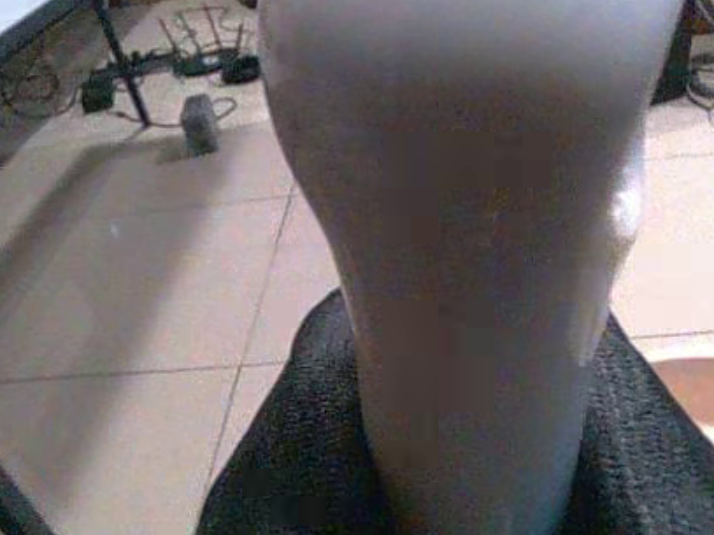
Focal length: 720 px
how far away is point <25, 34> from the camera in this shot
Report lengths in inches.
Approximately 25 inches.
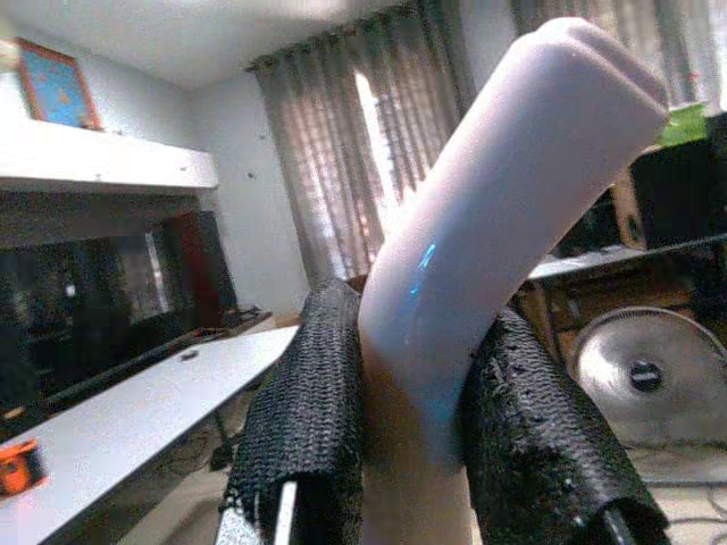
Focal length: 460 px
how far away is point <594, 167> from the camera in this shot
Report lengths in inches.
Approximately 3 inches.
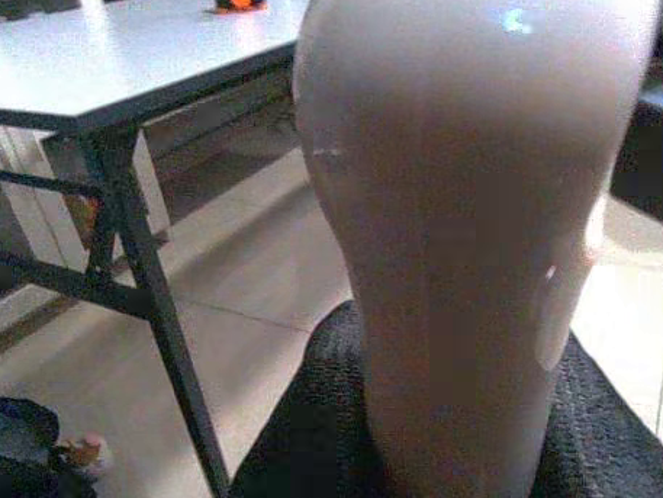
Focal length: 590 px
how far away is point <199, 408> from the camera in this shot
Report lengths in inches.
Approximately 29 inches.
